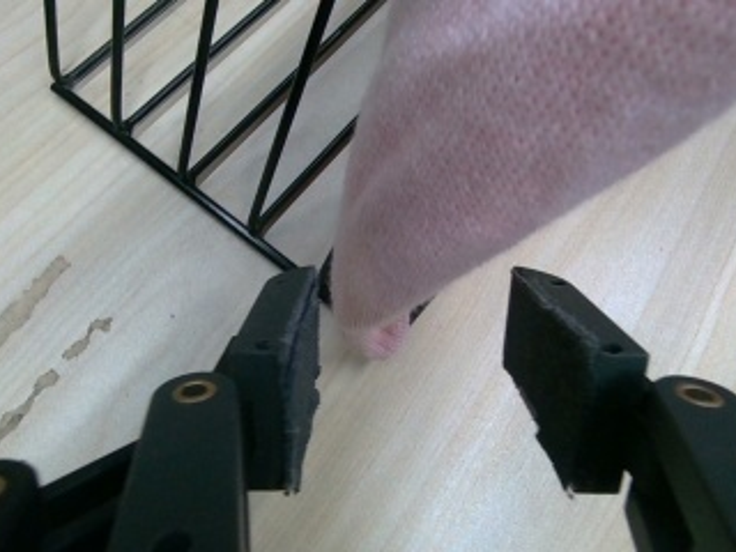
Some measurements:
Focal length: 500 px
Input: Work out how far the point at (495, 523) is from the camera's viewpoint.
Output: 16.7 centimetres, roughly.
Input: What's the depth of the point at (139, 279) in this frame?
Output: I'd say 17.6 centimetres.
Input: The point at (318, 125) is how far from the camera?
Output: Depth: 20.3 centimetres.
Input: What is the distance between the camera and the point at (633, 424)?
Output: The depth is 7.3 centimetres.
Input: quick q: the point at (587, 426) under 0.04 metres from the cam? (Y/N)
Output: N
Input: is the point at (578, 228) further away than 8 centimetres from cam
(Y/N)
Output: Y
